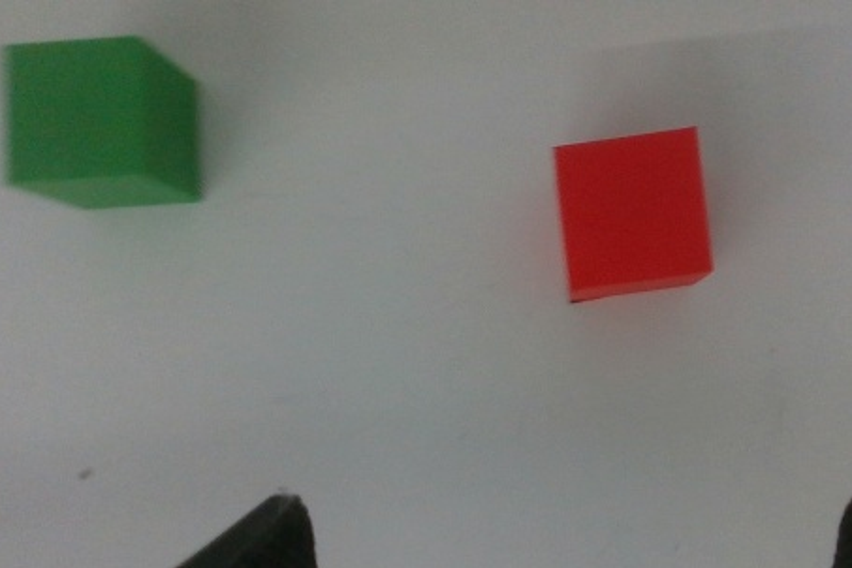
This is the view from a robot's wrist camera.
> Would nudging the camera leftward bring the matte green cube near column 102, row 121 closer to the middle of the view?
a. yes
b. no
a
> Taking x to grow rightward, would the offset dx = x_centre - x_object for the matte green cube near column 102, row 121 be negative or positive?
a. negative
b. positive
b
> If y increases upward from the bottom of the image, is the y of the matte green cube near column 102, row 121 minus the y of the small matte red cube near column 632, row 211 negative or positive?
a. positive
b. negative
a
